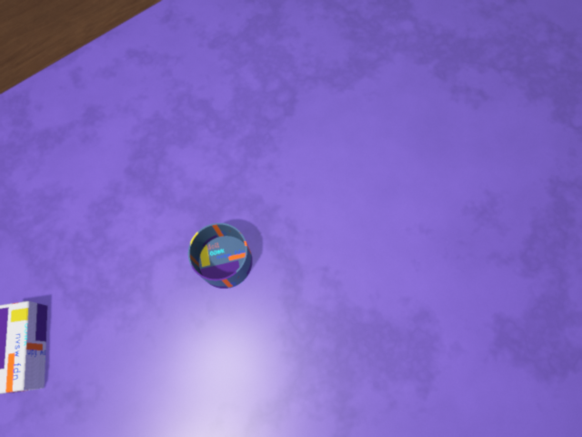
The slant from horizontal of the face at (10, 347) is 0°.
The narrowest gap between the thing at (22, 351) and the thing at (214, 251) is 12.9 centimeters.
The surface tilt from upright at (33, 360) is 0°.
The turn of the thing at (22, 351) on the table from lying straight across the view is 82°.
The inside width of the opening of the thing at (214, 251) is 4.4 centimeters.
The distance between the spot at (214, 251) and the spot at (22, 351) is 16.0 centimeters.
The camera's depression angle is 71°.
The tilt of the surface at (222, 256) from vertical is 90°.
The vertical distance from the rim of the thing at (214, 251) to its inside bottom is 3.2 centimeters.
